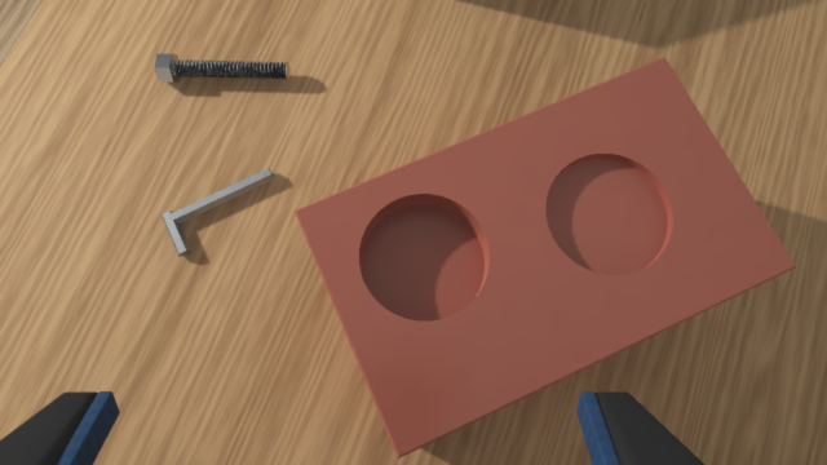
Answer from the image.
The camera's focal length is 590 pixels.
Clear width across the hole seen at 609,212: 3 cm
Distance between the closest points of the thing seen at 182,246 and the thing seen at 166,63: 3 cm
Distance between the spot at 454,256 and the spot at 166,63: 13 cm
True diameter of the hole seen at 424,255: 3 cm
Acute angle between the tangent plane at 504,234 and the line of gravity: 90°
